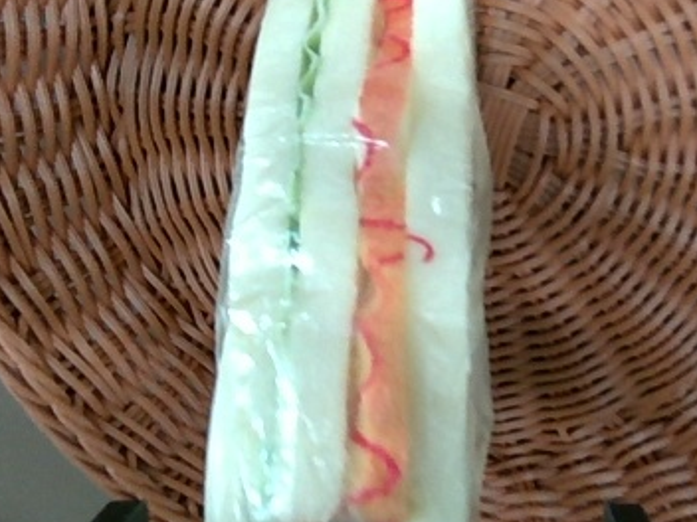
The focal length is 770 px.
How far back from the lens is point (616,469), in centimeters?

23.7 centimeters, roughly.

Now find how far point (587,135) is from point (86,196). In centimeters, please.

About 15.1 centimeters apart.

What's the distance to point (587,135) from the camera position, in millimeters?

The camera is 213 millimeters from point (587,135).

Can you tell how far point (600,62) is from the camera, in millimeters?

Somewhere near 204 millimeters.

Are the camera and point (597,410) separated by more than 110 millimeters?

yes

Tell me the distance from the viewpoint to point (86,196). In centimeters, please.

Somewhere near 24.4 centimeters.

